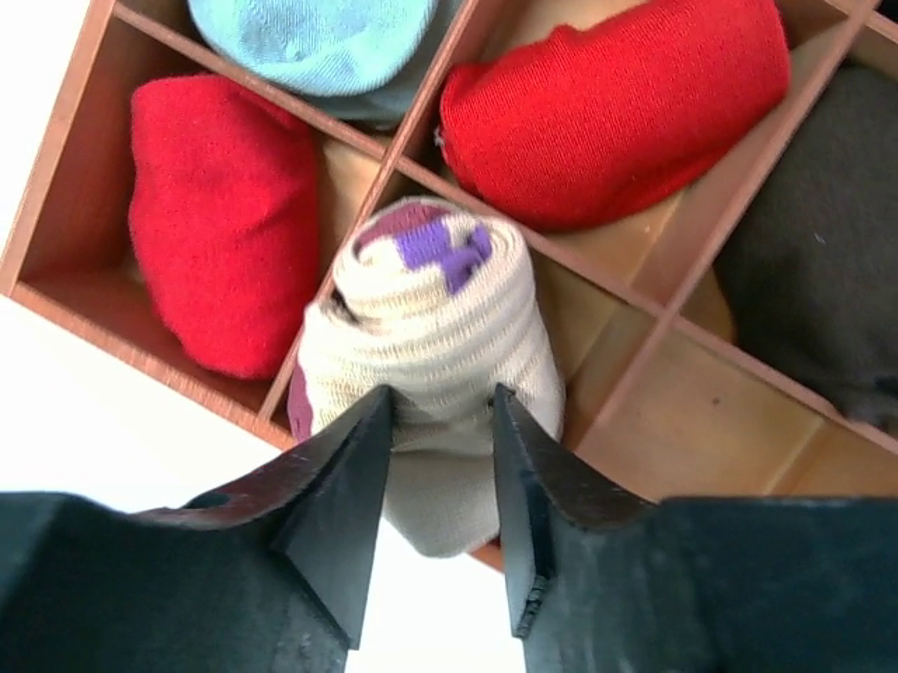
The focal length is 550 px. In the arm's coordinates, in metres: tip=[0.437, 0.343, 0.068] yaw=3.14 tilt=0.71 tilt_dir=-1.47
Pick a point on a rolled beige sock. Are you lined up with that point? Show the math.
Rolled beige sock: at (435, 316)
Spot straight below the gripper: (440, 402)
Offset right in the picture ≈ 0.002 m
Offset up in the picture ≈ 0.026 m
Picture right, in the arm's axes = (cos(yaw), sin(yaw)) = (cos(3.14), sin(3.14)) = (-1.000, 0.002)
Picture up, in the arm's axes = (-sin(yaw), cos(yaw)) = (-0.002, -1.000)
Move = offset right · picture right + offset up · picture up = 0.002 · (-1.000, 0.002) + 0.026 · (-0.002, -1.000) = (-0.002, -0.026) m
New position = tip + move = (0.437, 0.343) + (-0.002, -0.026) = (0.435, 0.317) m
Distance to move = √((-0.002)² + (-0.026)²) = 0.026 m
Lined up (within 0.02 m)? 0.026 ≥ 0.02, so no
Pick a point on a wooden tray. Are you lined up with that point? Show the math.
Wooden tray: at (126, 337)
Spot straight below the gripper: (440, 402)
Offset right in the picture ≈ -0.094 m
Offset up in the picture ≈ 0.015 m
Picture right, in the arm's axes = (cos(yaw), sin(yaw)) = (cos(3.14), sin(3.14)) = (-1.000, 0.002)
Picture up, in the arm's axes = (-sin(yaw), cos(yaw)) = (-0.002, -1.000)
Move = offset right · picture right + offset up · picture up = -0.094 · (-1.000, 0.002) + 0.015 · (-0.002, -1.000) = (0.094, -0.015) m
New position = tip + move = (0.437, 0.343) + (0.094, -0.015) = (0.531, 0.328) m
Distance to move = √(0.094² + (-0.015)²) = 0.095 m
Lined up (within 0.02 m)? 0.095 ≥ 0.02, so no
